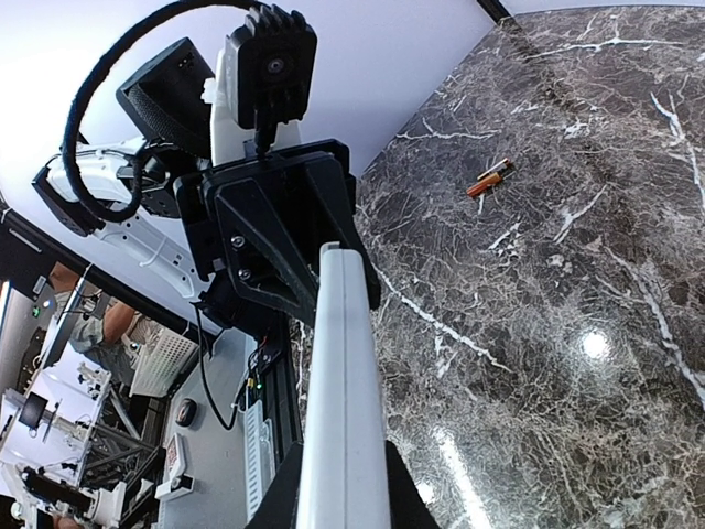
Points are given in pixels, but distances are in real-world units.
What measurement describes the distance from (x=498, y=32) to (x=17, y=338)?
22.981 ft

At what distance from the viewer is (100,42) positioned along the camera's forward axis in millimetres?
537

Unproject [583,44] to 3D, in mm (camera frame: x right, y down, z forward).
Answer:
(319, -292, 370)

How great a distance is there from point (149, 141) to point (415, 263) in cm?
30.7

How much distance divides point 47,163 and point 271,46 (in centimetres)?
41.4

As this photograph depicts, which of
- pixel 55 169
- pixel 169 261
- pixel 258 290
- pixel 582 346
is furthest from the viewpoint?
pixel 169 261

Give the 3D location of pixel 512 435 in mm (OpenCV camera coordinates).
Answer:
(120, 120, 229)

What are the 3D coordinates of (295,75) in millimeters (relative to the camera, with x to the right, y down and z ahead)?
(-20, -84, 152)

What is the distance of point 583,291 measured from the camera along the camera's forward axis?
24.3cm

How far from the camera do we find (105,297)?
91.5 centimetres

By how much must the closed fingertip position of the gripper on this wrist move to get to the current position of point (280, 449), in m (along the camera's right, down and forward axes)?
(-0.079, 0.180, 0.343)

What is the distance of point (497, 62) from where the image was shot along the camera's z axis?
529 mm

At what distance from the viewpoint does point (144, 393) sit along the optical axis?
0.99 m

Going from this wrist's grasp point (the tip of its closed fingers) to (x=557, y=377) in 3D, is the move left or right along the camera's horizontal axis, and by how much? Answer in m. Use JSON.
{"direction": "right", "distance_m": 0.150}

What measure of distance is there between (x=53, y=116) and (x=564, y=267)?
886 mm

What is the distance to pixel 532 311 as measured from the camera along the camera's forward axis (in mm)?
273

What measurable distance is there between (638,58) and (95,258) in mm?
1026

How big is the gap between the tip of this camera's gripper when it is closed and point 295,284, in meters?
0.08

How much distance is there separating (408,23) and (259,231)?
677 mm

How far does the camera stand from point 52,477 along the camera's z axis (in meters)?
2.35

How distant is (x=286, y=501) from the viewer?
0.212 ft

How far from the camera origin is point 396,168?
614 mm

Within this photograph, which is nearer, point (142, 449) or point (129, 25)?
point (129, 25)

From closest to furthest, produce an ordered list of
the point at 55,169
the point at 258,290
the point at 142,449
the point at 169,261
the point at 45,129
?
1. the point at 258,290
2. the point at 55,169
3. the point at 169,261
4. the point at 45,129
5. the point at 142,449

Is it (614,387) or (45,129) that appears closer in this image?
(614,387)

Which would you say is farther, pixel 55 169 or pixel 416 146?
pixel 416 146

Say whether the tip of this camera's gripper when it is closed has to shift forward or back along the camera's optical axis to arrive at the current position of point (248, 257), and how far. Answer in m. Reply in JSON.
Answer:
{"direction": "forward", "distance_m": 0.094}
